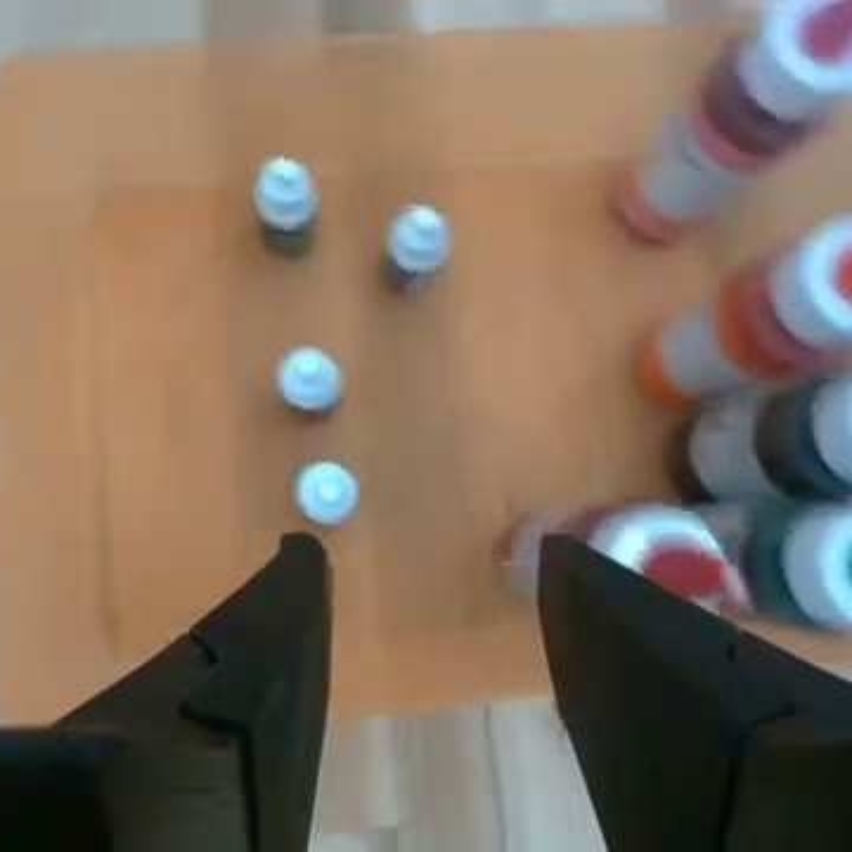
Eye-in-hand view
Compute the x-y correction (tool frame, no approach) needed to point the gripper at the orange translucent tray @ x=140, y=308.
Options: left: 9 cm, up: 0 cm | right: 9 cm, up: 0 cm
-> left: 9 cm, up: 0 cm
Compute the x-y correction (tool frame, no approach) needed to point the gripper at the bottle @ x=782, y=74.
Options: left: 9 cm, down: 7 cm | right: 9 cm, up: 7 cm | right: 9 cm, down: 7 cm | left: 9 cm, up: 7 cm
-> right: 9 cm, up: 7 cm
Along the line the hand is pointing, how far ahead of the fingertips does the white cap @ x=325, y=483 lie?
Options: 7 cm | 12 cm | 4 cm | 2 cm
-> 12 cm
The white cap @ x=325, y=483 on the left side of the tool?
Options: Yes | No
-> Yes
